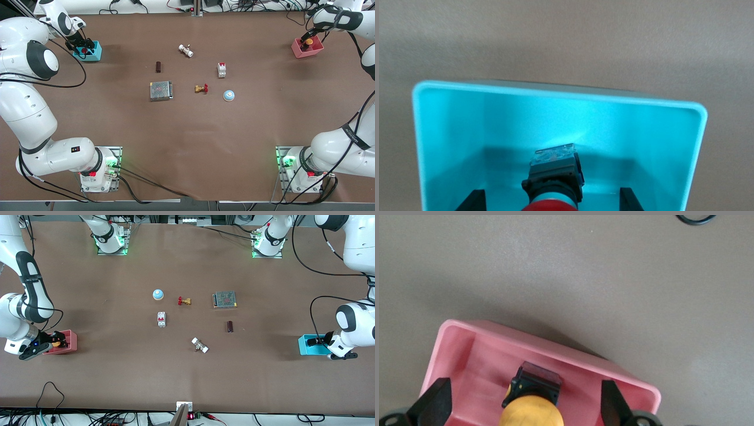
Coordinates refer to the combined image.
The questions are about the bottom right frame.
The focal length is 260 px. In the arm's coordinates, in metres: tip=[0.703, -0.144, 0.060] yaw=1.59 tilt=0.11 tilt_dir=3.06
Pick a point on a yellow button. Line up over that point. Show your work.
Yellow button: at (529, 422)
Going straight down, the gripper lands at: (528, 386)
Gap right in the picture ≈ 0.002 m
Gap up in the picture ≈ -0.015 m
Picture right, in the arm's axes = (cos(yaw), sin(yaw)) = (cos(1.59), sin(1.59)) = (-0.019, 1.000)
Picture up, in the arm's axes = (-sin(yaw), cos(yaw)) = (-1.000, -0.019)
Move = gap right × picture right + gap up × picture up = 0.002 × (-0.019, 1.000) + (-0.015) × (-1.000, -0.019) = (0.015, 0.002) m
New position = tip + move = (0.703, -0.144) + (0.015, 0.002) = (0.718, -0.142) m
Distance to move = √(0.015² + 0.002²) = 0.015 m
Lined up before moving (within 0.02 m)? 0.015 < 0.02, so yes
